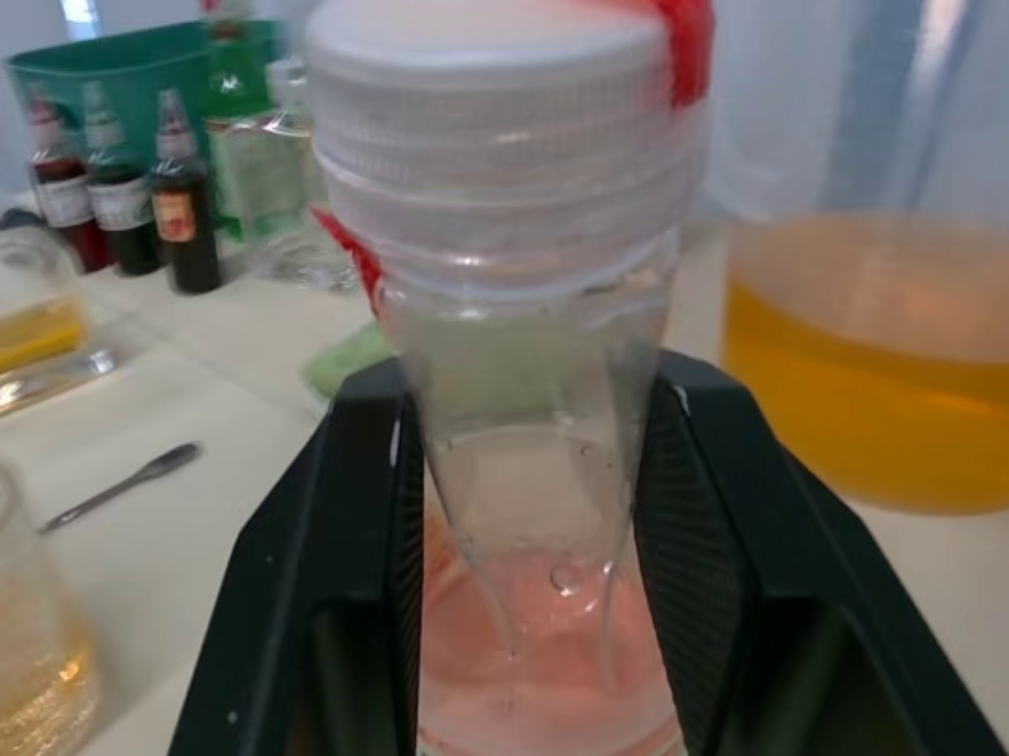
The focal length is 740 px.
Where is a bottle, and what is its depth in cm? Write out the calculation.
Location: (120, 194)
Edges: (104, 92), (132, 275)
Size in the image = sqrt((132 - 104)**2 + (275 - 92)**2) = 185 px
True size ~ 13.8 cm
Depth = focal length * true size / size in the image = 740 * 13.8 / 185 = 55.2 cm
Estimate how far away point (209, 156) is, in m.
0.595
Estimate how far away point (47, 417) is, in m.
0.417
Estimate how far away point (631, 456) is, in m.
0.080
